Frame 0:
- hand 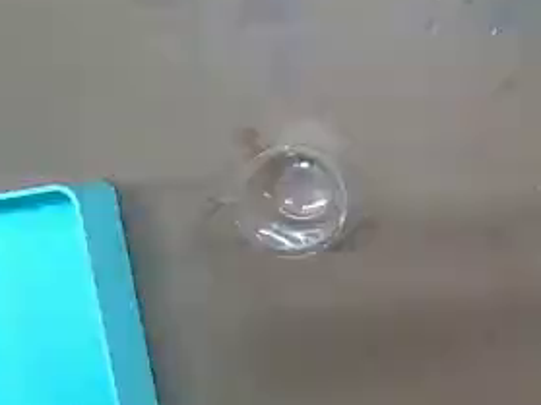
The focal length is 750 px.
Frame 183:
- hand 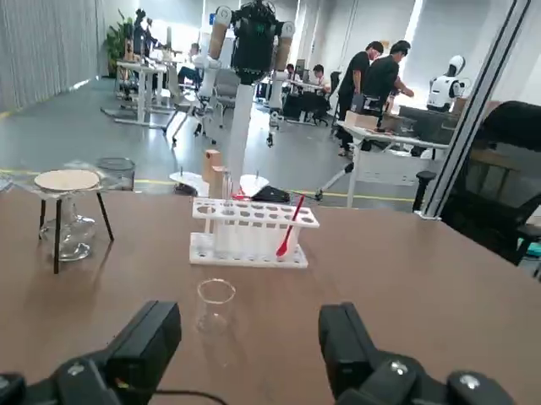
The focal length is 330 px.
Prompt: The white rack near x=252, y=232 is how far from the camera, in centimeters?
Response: 58.1

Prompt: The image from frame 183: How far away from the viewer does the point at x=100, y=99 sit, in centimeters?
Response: 537.7

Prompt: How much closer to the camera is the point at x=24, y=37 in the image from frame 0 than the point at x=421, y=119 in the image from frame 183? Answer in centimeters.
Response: 211.1

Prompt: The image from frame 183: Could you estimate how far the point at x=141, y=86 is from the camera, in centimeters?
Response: 418.2

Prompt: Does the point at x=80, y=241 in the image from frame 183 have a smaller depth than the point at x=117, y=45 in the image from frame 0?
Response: Yes

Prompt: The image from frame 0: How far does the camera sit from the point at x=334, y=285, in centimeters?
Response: 61.4

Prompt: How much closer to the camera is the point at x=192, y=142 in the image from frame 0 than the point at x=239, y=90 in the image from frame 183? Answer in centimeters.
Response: 158.9

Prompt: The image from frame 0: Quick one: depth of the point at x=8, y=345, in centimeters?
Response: 65.8

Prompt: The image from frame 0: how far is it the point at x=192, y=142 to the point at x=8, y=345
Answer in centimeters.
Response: 23.4

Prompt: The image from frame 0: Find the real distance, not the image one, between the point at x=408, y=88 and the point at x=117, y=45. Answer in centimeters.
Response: 23.0

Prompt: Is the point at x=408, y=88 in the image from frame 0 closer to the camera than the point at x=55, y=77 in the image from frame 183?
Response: Yes

